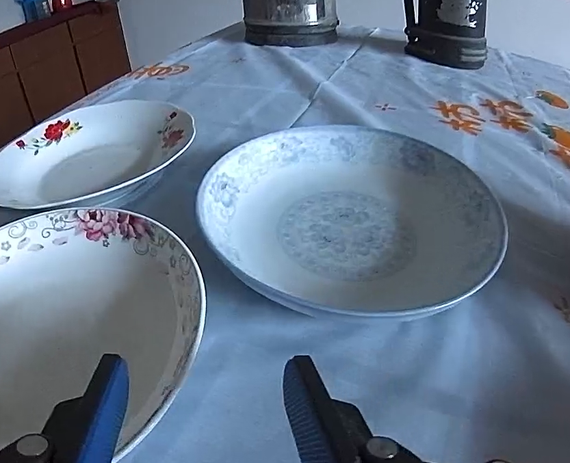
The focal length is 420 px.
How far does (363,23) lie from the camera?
1.738 metres

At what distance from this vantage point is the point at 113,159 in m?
0.329

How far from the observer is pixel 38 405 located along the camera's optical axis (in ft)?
0.501

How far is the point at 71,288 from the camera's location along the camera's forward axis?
8.23 inches

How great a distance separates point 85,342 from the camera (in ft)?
0.599

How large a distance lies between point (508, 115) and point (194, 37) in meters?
2.085

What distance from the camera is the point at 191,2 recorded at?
6.552 ft

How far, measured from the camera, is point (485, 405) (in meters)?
0.162

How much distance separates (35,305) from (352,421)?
0.192m

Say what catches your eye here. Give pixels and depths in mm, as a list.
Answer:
- pink-flowered white round ceramic plate (42, 327): 188 mm

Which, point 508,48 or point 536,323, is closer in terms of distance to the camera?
point 536,323

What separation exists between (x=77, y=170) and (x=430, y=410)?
12.19 inches

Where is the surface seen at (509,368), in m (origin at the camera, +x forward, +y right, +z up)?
(0.176, 0.112, -0.062)

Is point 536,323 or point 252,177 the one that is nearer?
point 536,323

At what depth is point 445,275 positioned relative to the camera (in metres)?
0.211

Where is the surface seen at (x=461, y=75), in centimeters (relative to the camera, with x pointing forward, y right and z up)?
(51.6, 25.0, 21.2)

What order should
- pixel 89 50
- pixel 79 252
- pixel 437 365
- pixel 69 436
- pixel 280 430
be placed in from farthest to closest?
pixel 89 50
pixel 79 252
pixel 437 365
pixel 280 430
pixel 69 436

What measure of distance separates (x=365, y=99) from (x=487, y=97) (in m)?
0.167
